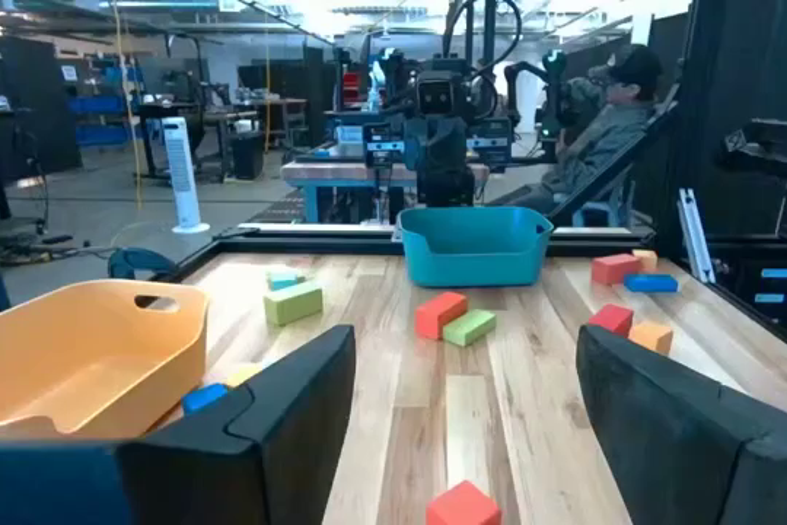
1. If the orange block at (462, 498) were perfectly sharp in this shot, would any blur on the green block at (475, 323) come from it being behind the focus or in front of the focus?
behind the focus
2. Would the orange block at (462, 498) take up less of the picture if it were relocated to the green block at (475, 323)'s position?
yes
